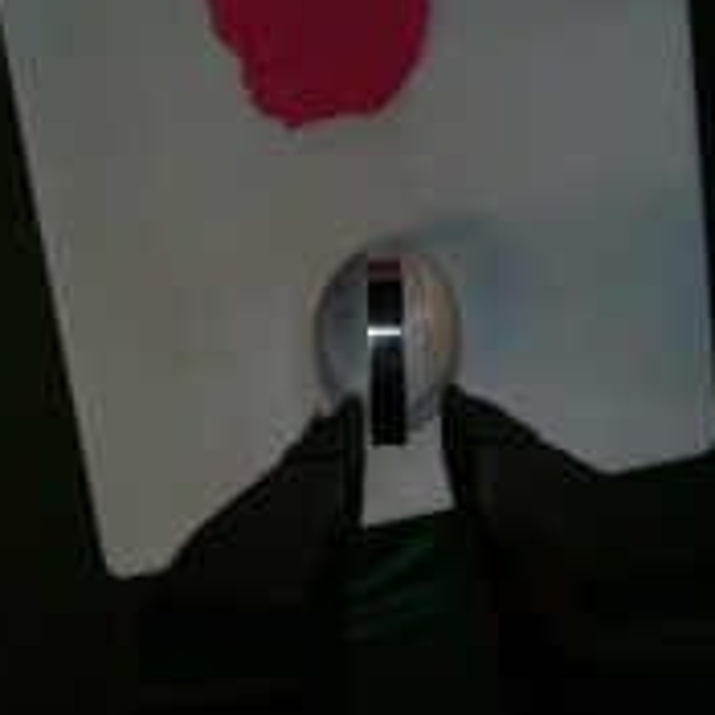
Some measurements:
Along the viewing direction, how far away is the spot at pixel (46, 275)? Round it.
26 centimeters

Any idea how far the spot at pixel (283, 516) is from the spot at pixel (512, 377)? Round it.
19 centimeters

How far from the camera would you say the spot at pixel (283, 516) is? Round it.
9 centimeters

Distance of the spot at pixel (627, 140) from the lens? Round it.
25 centimeters

